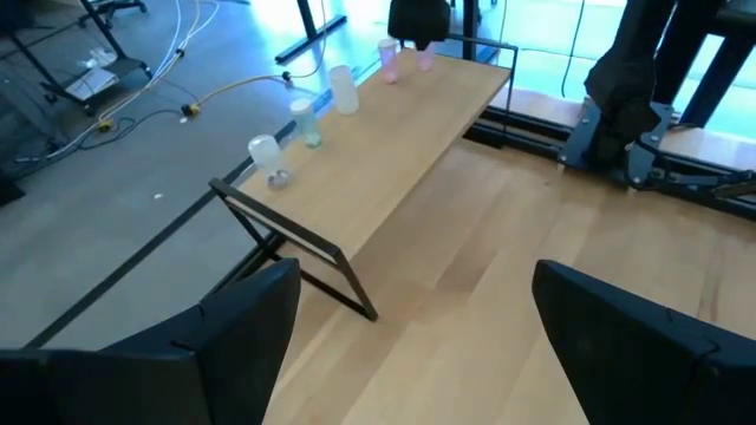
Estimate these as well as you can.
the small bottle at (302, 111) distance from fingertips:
40.8 centimeters.
